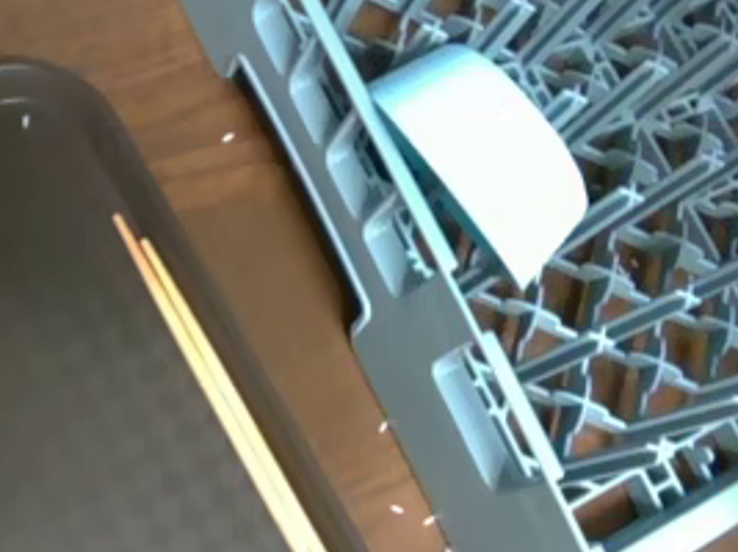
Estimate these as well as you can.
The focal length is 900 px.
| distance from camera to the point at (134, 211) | 0.438 m |
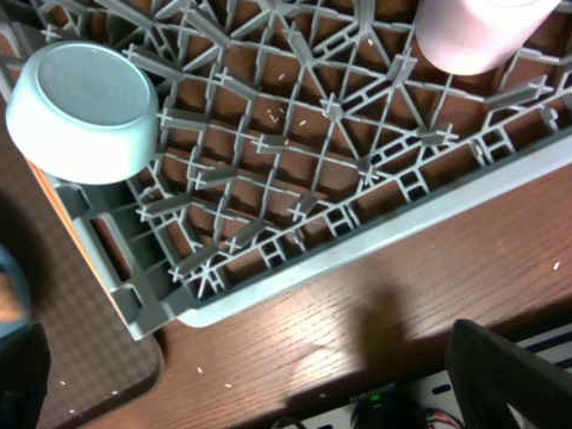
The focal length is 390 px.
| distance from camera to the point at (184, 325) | 0.403 m |
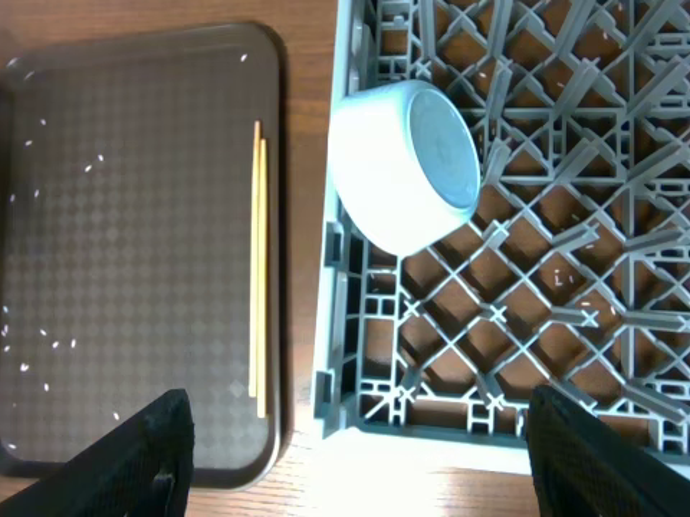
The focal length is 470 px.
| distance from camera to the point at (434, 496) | 0.367 m |
